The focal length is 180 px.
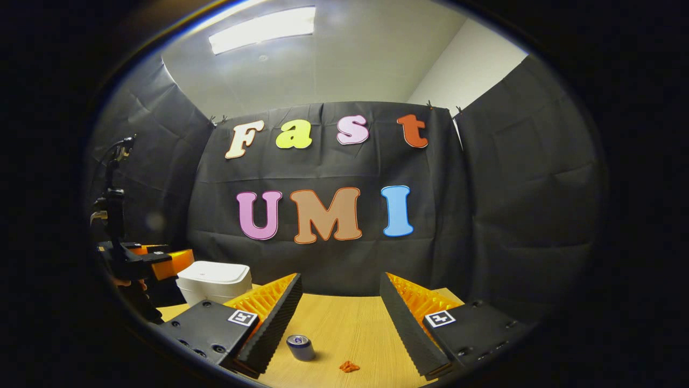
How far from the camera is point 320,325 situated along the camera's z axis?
1.663 feet

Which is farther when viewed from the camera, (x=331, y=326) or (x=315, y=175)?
(x=315, y=175)

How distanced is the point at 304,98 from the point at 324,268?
2.389 metres

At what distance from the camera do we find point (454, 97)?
3.352ft

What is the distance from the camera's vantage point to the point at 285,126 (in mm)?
1004

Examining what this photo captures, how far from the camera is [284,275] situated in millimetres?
832

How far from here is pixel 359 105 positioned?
103.6cm

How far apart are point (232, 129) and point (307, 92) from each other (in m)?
1.391

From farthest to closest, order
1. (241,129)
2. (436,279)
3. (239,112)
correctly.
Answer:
(239,112) → (241,129) → (436,279)

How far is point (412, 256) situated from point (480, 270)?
0.408 m

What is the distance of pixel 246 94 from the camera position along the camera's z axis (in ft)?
5.410

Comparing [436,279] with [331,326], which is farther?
[436,279]

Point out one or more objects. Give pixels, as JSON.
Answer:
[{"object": "crumpled paper", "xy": [349, 366]}, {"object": "pop can", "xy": [301, 347]}]

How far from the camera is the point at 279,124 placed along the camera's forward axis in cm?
101.6

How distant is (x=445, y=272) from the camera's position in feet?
2.431

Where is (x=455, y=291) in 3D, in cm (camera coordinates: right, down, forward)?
(63.5, 49.1, 71.2)

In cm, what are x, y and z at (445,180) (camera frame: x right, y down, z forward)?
(59.0, -19.8, 84.1)

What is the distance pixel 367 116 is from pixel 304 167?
58.1 centimetres
